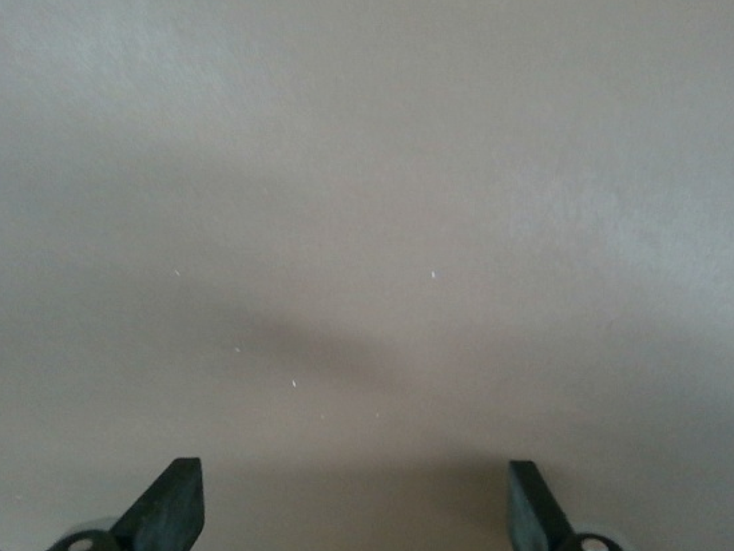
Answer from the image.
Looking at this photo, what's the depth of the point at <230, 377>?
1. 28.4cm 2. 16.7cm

1. 28.4cm

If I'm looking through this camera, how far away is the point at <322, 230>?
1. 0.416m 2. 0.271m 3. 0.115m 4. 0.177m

2. 0.271m

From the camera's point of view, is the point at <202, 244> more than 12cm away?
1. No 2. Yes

2. Yes

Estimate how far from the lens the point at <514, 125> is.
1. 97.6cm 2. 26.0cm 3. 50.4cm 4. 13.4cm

2. 26.0cm

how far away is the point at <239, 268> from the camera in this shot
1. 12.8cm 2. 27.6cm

2. 27.6cm

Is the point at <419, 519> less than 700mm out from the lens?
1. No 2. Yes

2. Yes

